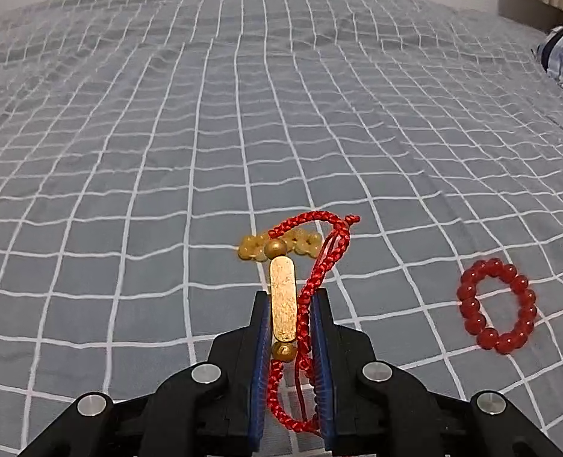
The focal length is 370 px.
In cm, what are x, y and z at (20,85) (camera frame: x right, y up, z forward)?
(-46.0, 24.5, 49.5)

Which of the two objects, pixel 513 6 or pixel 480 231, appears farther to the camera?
pixel 513 6

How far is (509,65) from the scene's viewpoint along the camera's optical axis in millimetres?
701

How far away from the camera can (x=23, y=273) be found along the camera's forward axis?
0.22 metres

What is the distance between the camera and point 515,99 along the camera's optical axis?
1.846 ft

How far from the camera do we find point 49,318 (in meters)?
0.20

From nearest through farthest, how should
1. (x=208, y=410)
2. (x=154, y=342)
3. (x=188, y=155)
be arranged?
(x=208, y=410) < (x=154, y=342) < (x=188, y=155)

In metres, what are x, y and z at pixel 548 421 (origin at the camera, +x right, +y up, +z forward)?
(0.165, -0.123, 0.162)

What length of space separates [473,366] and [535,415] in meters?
0.06

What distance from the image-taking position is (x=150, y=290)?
0.23m

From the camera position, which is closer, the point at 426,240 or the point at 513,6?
the point at 426,240

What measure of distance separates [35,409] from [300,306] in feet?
0.54

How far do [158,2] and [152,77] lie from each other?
411mm

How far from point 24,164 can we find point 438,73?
0.67 meters

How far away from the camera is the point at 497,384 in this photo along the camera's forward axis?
18.5 cm

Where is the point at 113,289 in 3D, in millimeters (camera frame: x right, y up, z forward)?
(-110, -40, 222)

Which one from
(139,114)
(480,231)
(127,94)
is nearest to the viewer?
(480,231)

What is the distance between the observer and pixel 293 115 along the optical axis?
0.43 meters

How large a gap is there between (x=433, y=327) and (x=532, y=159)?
32.7 centimetres

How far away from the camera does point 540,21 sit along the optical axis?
94.2 centimetres

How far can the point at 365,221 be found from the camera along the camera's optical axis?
0.29m

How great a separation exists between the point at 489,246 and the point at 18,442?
354mm
